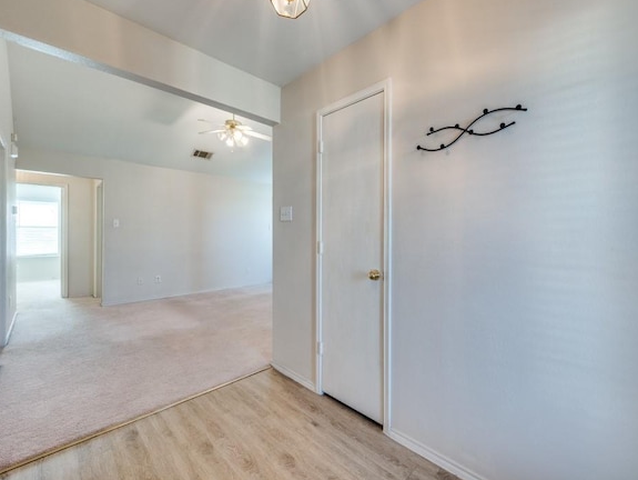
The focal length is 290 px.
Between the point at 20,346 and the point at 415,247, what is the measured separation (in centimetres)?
413

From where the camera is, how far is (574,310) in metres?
1.09

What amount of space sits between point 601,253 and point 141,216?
593cm

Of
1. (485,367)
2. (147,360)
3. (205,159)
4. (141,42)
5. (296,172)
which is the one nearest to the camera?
(485,367)

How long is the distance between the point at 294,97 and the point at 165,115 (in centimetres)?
267

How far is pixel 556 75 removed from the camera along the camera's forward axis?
112cm

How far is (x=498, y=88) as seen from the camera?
128cm

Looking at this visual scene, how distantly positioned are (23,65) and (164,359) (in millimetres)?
3323

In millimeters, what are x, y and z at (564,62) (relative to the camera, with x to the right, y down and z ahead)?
(977, -703, 1109)

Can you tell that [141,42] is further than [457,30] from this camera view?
Yes

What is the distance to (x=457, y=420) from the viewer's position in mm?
1418

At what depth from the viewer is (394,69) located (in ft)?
5.55

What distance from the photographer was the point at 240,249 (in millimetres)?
6660

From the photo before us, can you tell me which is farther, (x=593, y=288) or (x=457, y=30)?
(x=457, y=30)

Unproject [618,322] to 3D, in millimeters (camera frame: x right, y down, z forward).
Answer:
(1089, 300, 999)

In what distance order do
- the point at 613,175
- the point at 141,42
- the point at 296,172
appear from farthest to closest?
the point at 296,172 > the point at 141,42 > the point at 613,175

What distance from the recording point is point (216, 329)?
3.69 m

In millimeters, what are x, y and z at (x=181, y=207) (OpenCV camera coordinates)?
(-2644, -632, 5708)

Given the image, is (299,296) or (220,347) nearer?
(299,296)

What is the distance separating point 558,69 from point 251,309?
4469 millimetres

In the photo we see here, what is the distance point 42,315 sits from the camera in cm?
439

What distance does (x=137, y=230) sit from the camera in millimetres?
5185

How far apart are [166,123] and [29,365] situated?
3.29 metres
